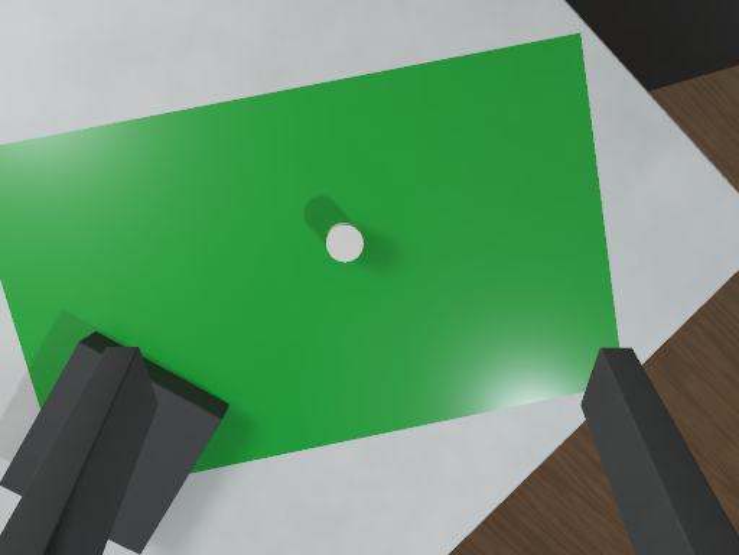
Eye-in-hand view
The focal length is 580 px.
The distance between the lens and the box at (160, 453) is 0.42 m.
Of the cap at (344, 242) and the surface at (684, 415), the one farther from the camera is the surface at (684, 415).
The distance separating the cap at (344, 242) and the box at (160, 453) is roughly 0.20 m.
